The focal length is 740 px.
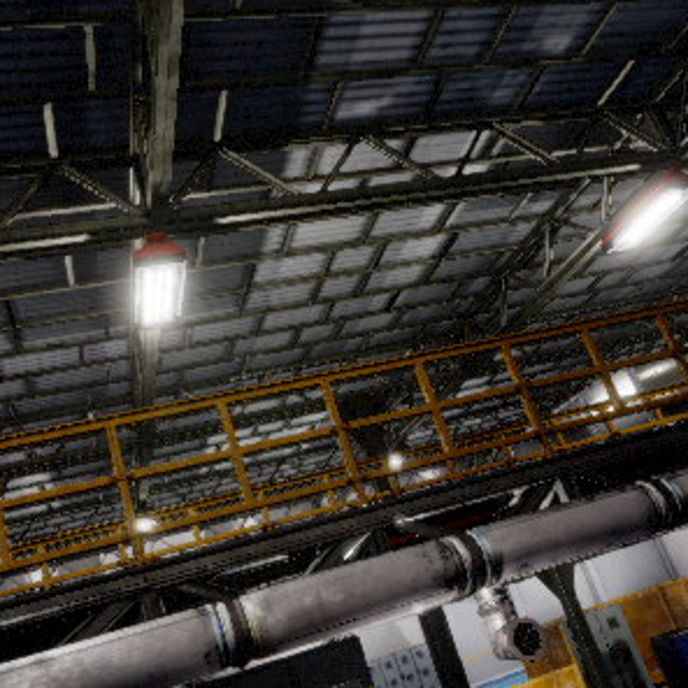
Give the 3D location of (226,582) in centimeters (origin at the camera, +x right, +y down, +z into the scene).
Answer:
(-129, 260, 783)

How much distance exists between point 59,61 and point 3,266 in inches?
143

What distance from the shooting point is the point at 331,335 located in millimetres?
16016

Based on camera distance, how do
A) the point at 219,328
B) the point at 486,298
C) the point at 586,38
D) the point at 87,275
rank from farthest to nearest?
the point at 486,298 → the point at 219,328 → the point at 87,275 → the point at 586,38

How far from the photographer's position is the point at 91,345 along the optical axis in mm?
12911

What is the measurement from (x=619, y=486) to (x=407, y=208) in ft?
21.1

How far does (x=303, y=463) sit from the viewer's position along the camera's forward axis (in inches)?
1007

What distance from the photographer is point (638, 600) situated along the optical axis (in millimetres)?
17243

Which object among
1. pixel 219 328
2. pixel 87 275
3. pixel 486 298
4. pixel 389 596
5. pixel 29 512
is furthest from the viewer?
pixel 29 512

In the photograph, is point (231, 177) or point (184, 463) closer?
point (184, 463)

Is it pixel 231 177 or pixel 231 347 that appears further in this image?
pixel 231 347

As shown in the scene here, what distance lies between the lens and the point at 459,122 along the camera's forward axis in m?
10.4

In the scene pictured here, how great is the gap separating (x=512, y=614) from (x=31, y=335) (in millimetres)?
8689

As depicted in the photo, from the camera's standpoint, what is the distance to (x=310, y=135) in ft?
31.5

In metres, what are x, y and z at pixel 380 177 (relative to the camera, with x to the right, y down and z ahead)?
(0.49, -2.40, 11.19)

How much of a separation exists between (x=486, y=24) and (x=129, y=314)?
23.1ft

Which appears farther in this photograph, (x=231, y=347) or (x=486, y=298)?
(x=486, y=298)

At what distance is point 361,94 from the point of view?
370 inches

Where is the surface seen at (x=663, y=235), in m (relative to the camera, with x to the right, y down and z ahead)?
(6.95, -2.29, 16.93)

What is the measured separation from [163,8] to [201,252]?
18.2ft

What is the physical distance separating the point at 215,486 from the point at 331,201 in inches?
675

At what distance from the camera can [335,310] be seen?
587 inches

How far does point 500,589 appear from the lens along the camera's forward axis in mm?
10838
